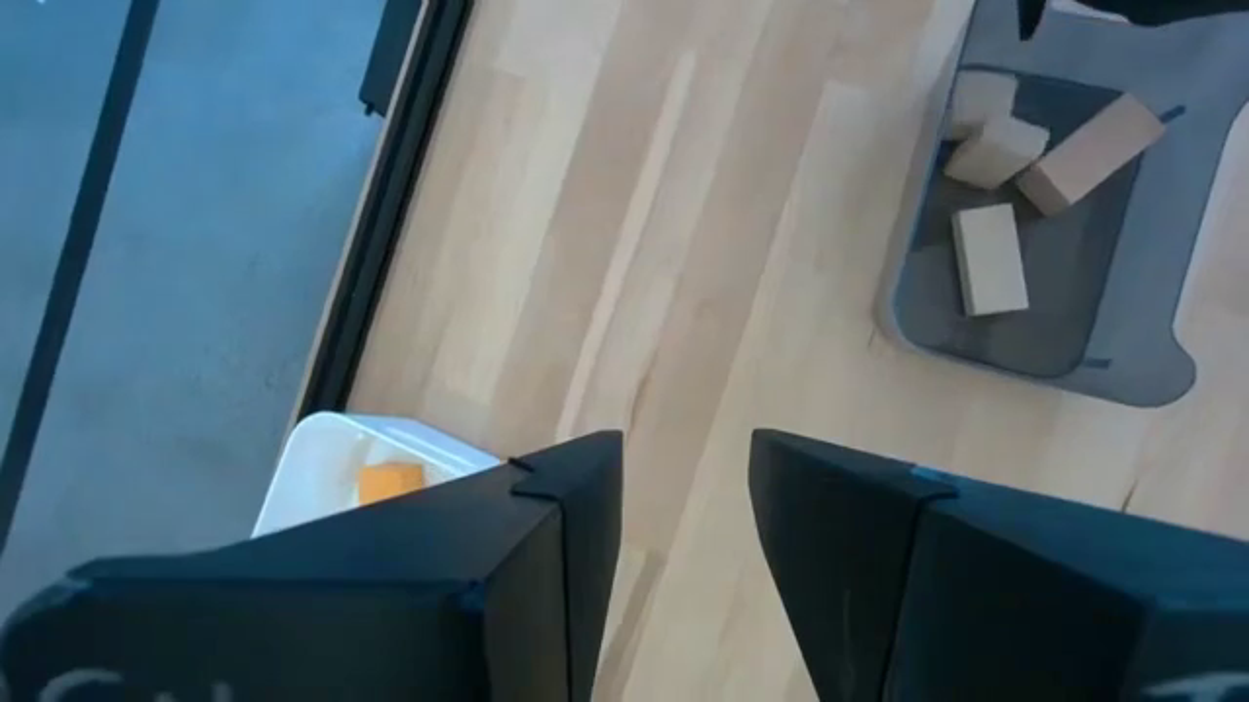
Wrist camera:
Question: To protect a centred gripper from the orange block at <397, 474>, on which side should a bumper pad go, left or right?
Answer: Left.

Question: To approach the pale tan block at <986, 236> from the side away from the orange block at <397, 474>, do I come in from the right or left, in the camera view?
Answer: Right.

